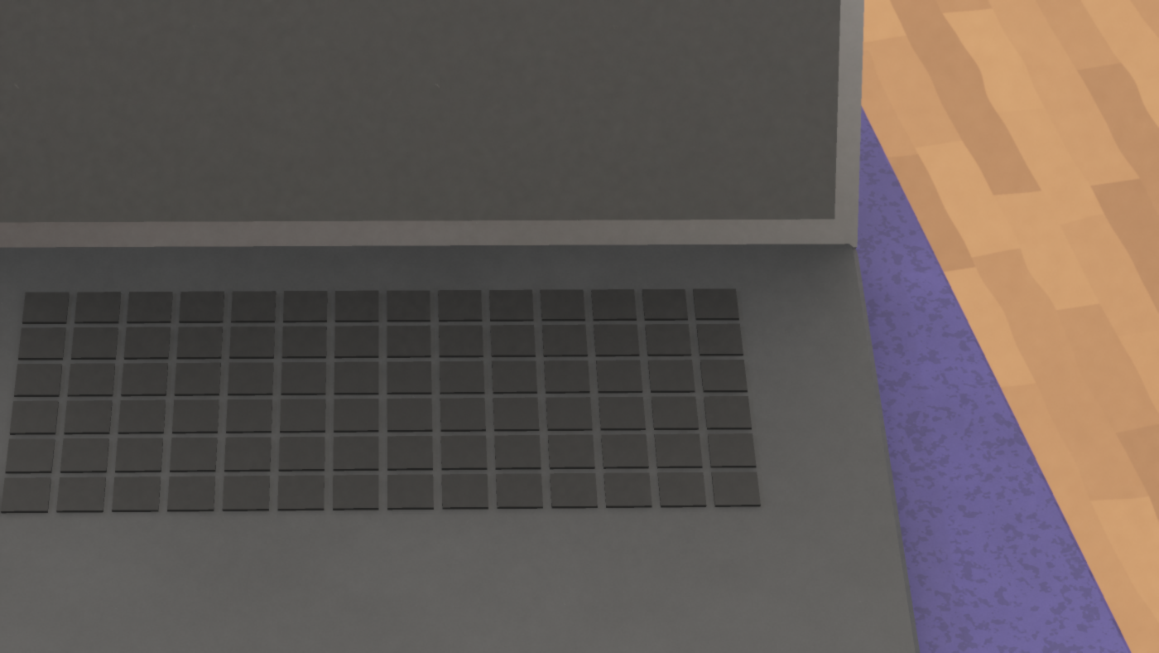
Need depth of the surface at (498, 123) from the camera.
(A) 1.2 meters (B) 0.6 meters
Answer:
A
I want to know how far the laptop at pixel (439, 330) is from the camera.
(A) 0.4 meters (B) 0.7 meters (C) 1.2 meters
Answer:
C
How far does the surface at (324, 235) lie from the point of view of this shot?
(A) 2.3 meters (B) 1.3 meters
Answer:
B
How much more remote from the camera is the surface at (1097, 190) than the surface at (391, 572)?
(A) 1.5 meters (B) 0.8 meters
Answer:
A
